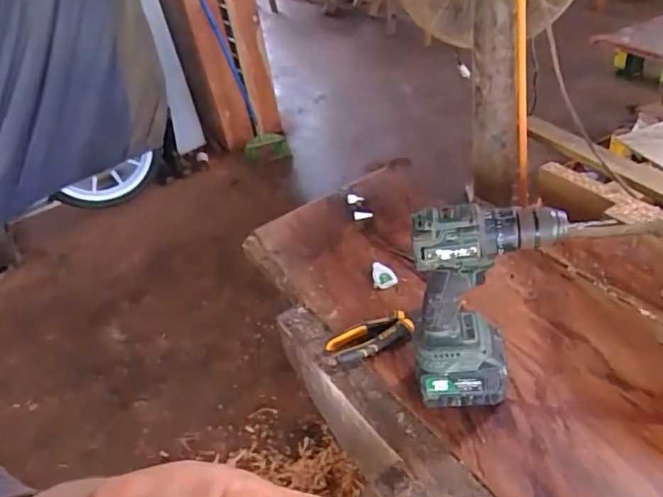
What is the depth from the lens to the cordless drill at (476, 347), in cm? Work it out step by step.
Edges: (411, 226), (617, 226)
Actual size across the view ≈ 23.5 cm
Size in the image = 617 − 411 = 206 px
Focal length ≈ 560 px
Depth = focal length × actual size / size in the image = 560 × 23.5 / 206 = 63.9 cm
